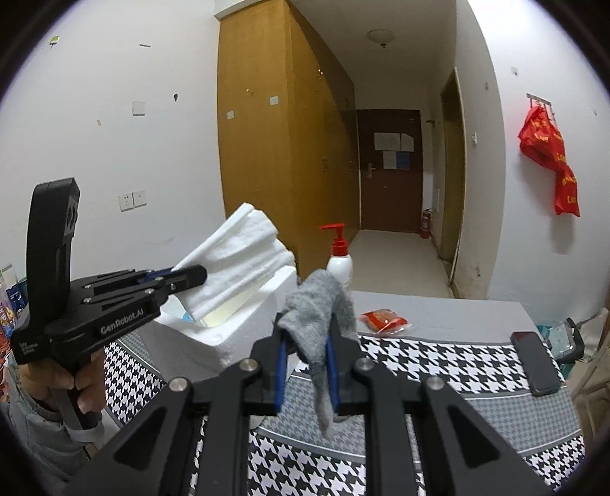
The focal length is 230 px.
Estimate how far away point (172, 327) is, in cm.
19.6
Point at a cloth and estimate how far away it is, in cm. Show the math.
Position in the image: (242, 255)
Edge pixels: (209, 236), (244, 290)
Size in pixels = √((244 - 209)² + (290 - 236)²) = 64 px
Actual size ≈ 6.0 cm
Distance from the camera = focal length × actual size / size in pixels = 230 × 6.0 / 64 = 21.6 cm
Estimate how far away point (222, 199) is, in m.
1.663
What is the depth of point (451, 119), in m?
1.867
